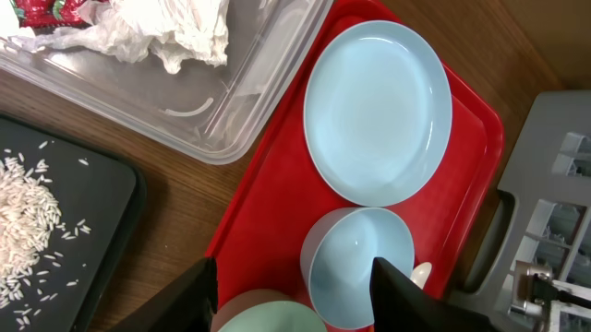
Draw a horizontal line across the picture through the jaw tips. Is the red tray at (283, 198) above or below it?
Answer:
above
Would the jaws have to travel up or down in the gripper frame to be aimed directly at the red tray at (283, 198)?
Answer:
down
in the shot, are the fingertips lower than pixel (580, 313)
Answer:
no
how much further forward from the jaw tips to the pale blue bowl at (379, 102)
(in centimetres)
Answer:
24.3 centimetres
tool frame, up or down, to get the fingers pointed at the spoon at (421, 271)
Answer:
down
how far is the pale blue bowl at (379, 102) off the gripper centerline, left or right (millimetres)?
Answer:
right 88 millimetres
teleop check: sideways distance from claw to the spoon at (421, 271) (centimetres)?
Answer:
right 15.2 centimetres
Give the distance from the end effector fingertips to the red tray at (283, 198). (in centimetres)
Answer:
19.4 centimetres
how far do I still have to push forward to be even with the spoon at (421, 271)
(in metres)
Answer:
0.197 metres
